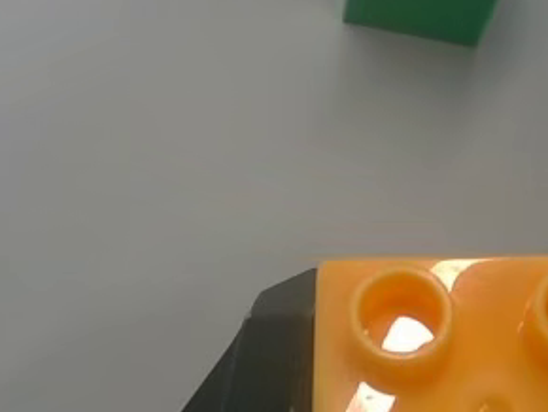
<question>Of the point at (424, 188) and the point at (371, 392), which is a longer way from the camera?</question>
<answer>The point at (424, 188)</answer>
<question>How far is the point at (488, 87) from me, looking through this camera?</question>
<answer>149 mm</answer>
<question>depth from camera for the point at (322, 25)</question>
<answer>157 mm</answer>
<question>From this vantage point, how far off is the point at (503, 371)?</question>
<answer>68 mm</answer>
<question>Nearer to camera: the point at (401, 85), or the point at (384, 274)?</question>
<answer>The point at (384, 274)</answer>
<question>Tell me the distance between the point at (424, 188) and the point at (371, 392).</question>
<answer>77 mm</answer>
